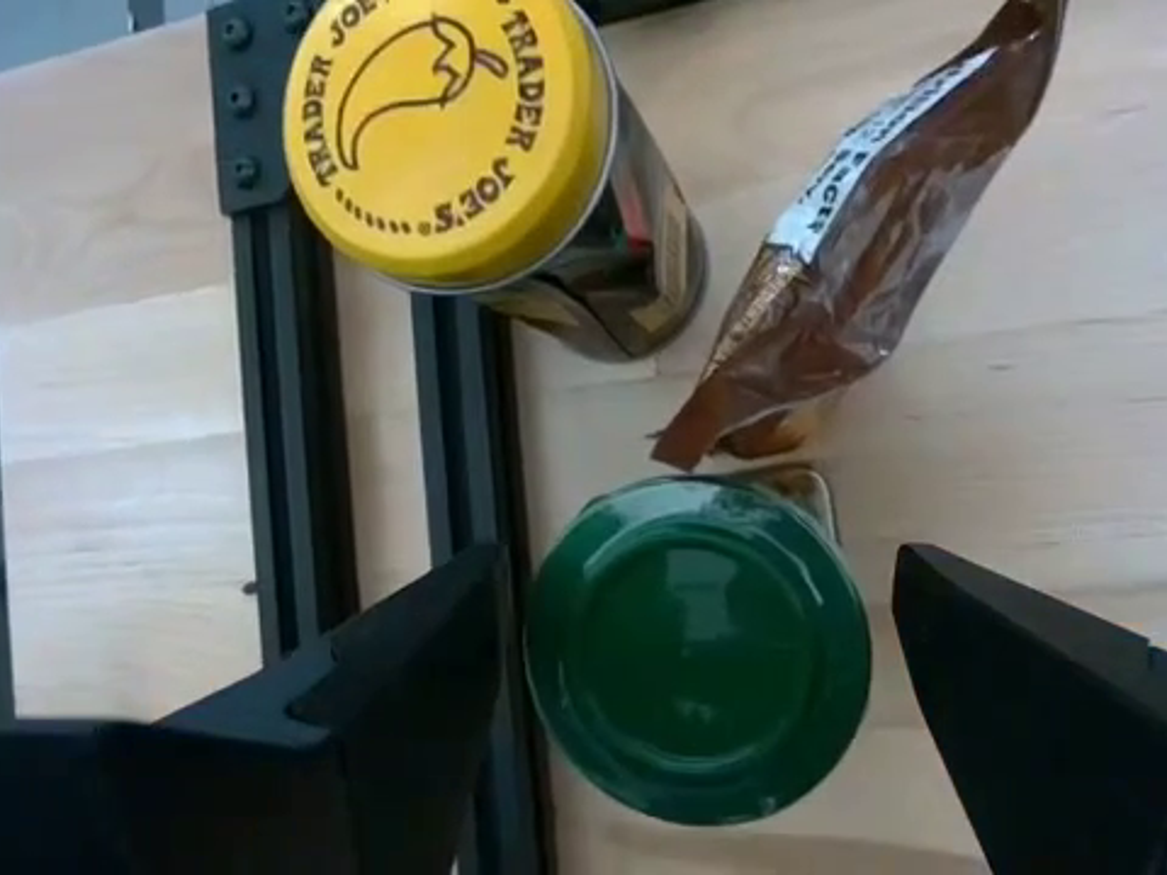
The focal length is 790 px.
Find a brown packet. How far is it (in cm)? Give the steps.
Location: (874, 232)
Endpoints: (800, 194), (933, 274)
Size in the image = sqrt((933 - 800)^2 + (274 - 194)^2) = 155 px
Actual size: about 2.1 cm
Depth = focal length * actual size / size in the image = 790 * 2.1 / 155 = 10.7 cm
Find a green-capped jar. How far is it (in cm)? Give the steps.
Location: (701, 645)
Endpoints: (684, 474), (711, 825)
Size in the image = sqrt((711 - 684)^2 + (825 - 474)^2) = 352 px
Actual size: about 4.5 cm
Depth = focal length * actual size / size in the image = 790 * 4.5 / 352 = 10.1 cm
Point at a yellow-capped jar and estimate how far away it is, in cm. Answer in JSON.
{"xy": [453, 134], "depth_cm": 10.8}
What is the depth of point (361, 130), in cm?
11.1
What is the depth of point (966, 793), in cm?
8.7
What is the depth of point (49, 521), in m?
0.269
